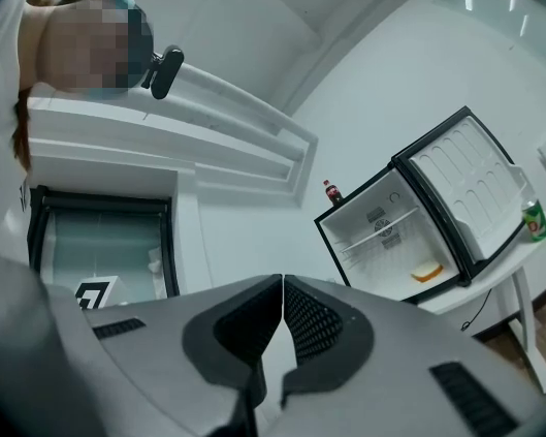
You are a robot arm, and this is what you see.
Compare the depth of the point at x=300, y=258 and the cola bottle @ x=331, y=192. Which is farther?
A) the cola bottle @ x=331, y=192
B) the point at x=300, y=258
B)
Is the fridge @ x=393, y=240 less than 1400 millimeters away from where the picture was taken?
A) No
B) Yes
B)
So which is further, the point at x=154, y=293 or the point at x=217, y=169?
A) the point at x=217, y=169
B) the point at x=154, y=293
A)
Could you estimate how far the point at x=376, y=218 is from the camera?
A) 1376 millimeters
B) 662 millimeters
B)
How far away from the viewer does the point at x=236, y=179 sit?
A) 1191 millimeters
B) 2306 millimeters
A)
Do you think the point at x=320, y=304 or the point at x=316, y=136 is closer to the camera?
A) the point at x=316, y=136
B) the point at x=320, y=304
B)
